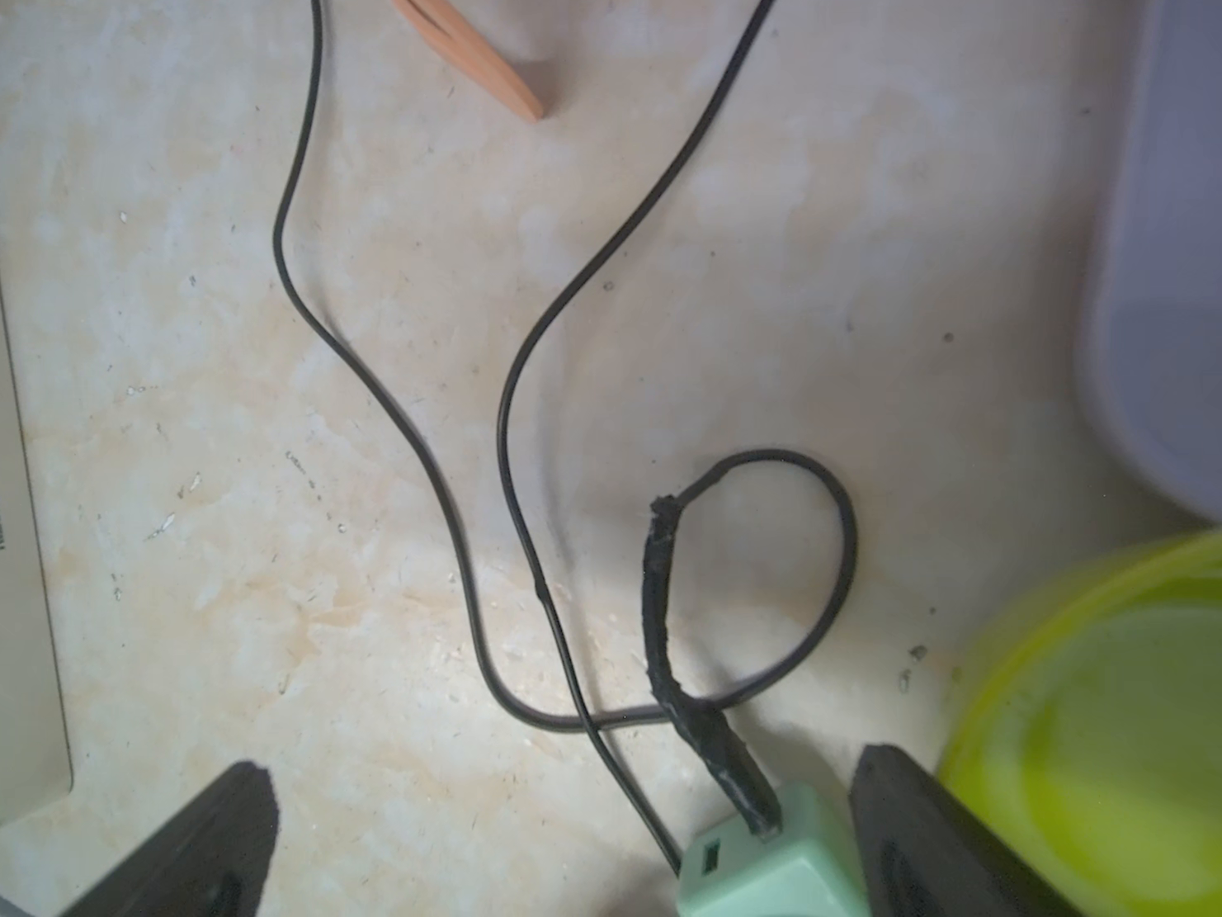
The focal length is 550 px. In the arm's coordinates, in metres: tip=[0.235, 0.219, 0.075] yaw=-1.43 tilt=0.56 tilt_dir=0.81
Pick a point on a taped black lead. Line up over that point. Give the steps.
Taped black lead: at (656, 605)
Going straight down, the gripper lands at: (623, 641)
Error right in the image: about 0.012 m
Error up in the image: about 0.016 m
Image right, in the arm's axes = (cos(yaw), sin(yaw)) = (cos(-1.43), sin(-1.43)) = (0.140, -0.990)
Image up, in the arm's axes = (-sin(yaw), cos(yaw)) = (0.990, 0.140)
Move = error right * image right + error up * image up = 0.012 * (0.140, -0.990) + 0.016 * (0.990, 0.140) = (0.018, -0.010) m
Target = tip + move = (0.235, 0.219) + (0.018, -0.010) = (0.253, 0.209) m
Length of the move = sqrt(0.018^2 + (-0.010)^2) = 0.021 m
Already lined up (within 0.02 m)? 0.021 >= 0.02, so no
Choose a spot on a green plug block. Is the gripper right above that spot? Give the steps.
Green plug block: at (763, 865)
Going straight down, the gripper lands at: (623, 641)
Error right in the image: about 0.037 m
Error up in the image: about -0.037 m
Image right, in the arm's axes = (cos(yaw), sin(yaw)) = (cos(-1.43), sin(-1.43)) = (0.140, -0.990)
Image up, in the arm's axes = (-sin(yaw), cos(yaw)) = (0.990, 0.140)
Move = error right * image right + error up * image up = 0.037 * (0.140, -0.990) + (-0.037) * (0.990, 0.140) = (-0.031, -0.042) m
Target = tip + move = (0.235, 0.219) + (-0.031, -0.042) = (0.204, 0.177) m
Length of the move = sqrt((-0.031)^2 + (-0.042)^2) = 0.052 m
Lined up (within 0.02 m)? 0.052 >= 0.02, so no
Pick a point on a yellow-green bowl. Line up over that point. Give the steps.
Yellow-green bowl: at (1155, 716)
Going straight down, the gripper lands at: (623, 641)
Error right in the image: about 0.109 m
Error up in the image: about 0.004 m
Image right, in the arm's axes = (cos(yaw), sin(yaw)) = (cos(-1.43), sin(-1.43)) = (0.140, -0.990)
Image up, in the arm's axes = (-sin(yaw), cos(yaw)) = (0.990, 0.140)
Move = error right * image right + error up * image up = 0.109 * (0.140, -0.990) + 0.004 * (0.990, 0.140) = (0.019, -0.107) m
Target = tip + move = (0.235, 0.219) + (0.019, -0.107) = (0.254, 0.112) m
Length of the move = sqrt(0.019^2 + (-0.107)^2) = 0.109 m
Already lined up (within 0.02 m)? 0.109 >= 0.02, so no
